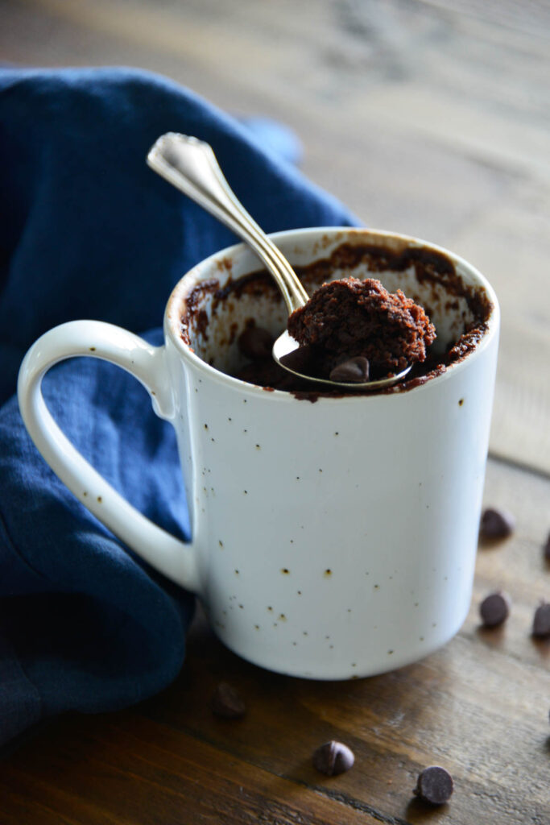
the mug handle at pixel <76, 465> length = 7.6 cm.
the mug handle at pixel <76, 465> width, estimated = 3.5 cm.
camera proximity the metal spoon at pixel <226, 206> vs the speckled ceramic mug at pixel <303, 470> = The speckled ceramic mug.
